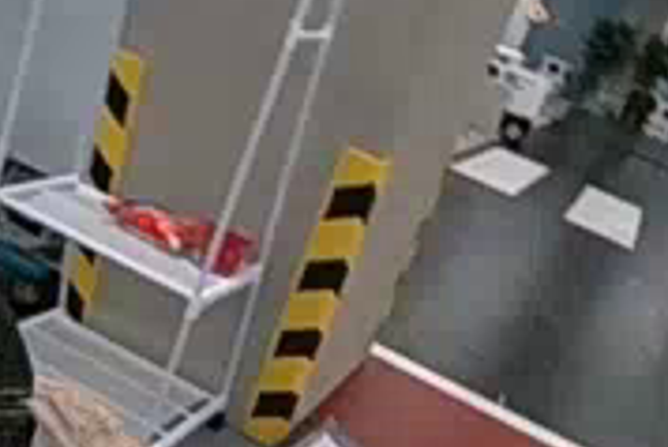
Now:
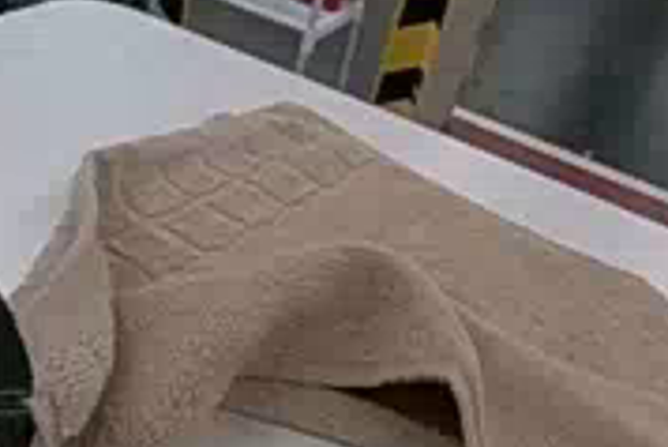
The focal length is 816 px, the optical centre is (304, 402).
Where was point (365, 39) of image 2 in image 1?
[263, 302]
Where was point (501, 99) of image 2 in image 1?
[419, 339]
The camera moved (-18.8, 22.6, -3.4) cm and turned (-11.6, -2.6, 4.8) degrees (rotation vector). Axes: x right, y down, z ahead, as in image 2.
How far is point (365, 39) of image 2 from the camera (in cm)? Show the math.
Same point in image 1: (263, 302)
Lens distortion: small
Without the rotation = (263, 302) rotated by (11.6, 2.6, -4.8) degrees = (283, 131)
Shift in y = 131 - 39 = 92 px
Pixels from centre = 131 - 402 = -271 px
Depth = (focal length × move down - pixels from centre × move ahead) / shift = (816 × 22.6 - (-271) × (-3.4)) / 92 = (18441.6 - 921.4) / 92 = 17520.2 / 92 = 190.4 cm
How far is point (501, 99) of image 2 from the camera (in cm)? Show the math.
Same point in image 1: (419, 339)
Lens distortion: small
Without the rotation = (419, 339) rotated by (11.6, 2.6, -4.8) degrees = (449, 155)
Shift in y = 155 - 99 = 56 px
Pixels from centre = 155 - 402 = -247 px
Depth = (focal length × move down - pixels from centre × move ahead) / shift = (816 × 22.6 - (-247) × (-3.4)) / 56 = (18441.6 - 839.8) / 56 = 17601.8 / 56 = 314.3 cm
